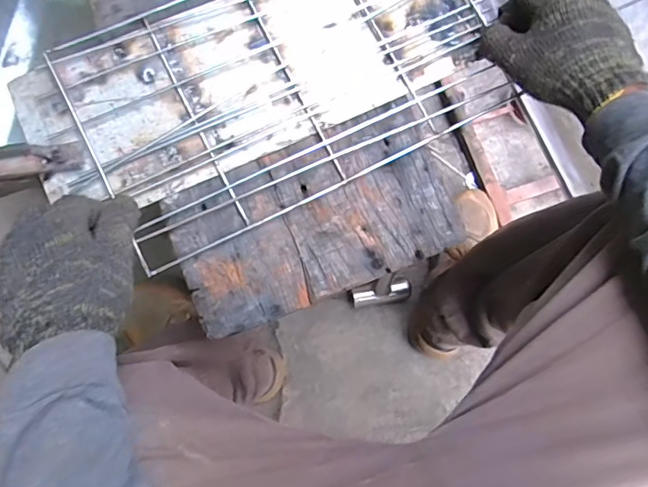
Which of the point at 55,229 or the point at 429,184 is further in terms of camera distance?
the point at 429,184

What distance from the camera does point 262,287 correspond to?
41.2 cm

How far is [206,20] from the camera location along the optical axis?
437 mm

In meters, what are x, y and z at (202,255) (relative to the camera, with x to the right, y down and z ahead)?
(-0.106, 0.010, 0.414)

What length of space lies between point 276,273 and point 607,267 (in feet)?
0.856

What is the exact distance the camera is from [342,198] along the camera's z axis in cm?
42.8

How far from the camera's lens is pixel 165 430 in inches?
13.25

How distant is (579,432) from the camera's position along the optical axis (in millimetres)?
355

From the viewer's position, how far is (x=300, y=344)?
2.633ft

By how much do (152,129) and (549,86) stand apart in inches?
13.29

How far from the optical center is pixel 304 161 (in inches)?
16.93

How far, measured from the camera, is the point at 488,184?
0.832m

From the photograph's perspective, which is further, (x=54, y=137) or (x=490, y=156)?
(x=490, y=156)

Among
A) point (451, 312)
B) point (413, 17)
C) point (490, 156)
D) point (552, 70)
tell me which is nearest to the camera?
point (552, 70)

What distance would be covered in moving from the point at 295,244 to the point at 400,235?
0.094m

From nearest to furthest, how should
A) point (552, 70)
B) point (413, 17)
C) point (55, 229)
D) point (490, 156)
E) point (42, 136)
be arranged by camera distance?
1. point (55, 229)
2. point (552, 70)
3. point (42, 136)
4. point (413, 17)
5. point (490, 156)

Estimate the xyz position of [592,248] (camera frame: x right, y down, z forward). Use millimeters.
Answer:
(219, 3, 394)

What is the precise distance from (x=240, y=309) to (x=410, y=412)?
490 mm

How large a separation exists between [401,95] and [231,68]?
16.2 centimetres

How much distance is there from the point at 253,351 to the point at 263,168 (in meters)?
0.326

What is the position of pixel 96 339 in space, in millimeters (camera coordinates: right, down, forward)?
(-143, 59, 301)

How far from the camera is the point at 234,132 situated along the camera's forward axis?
428 mm
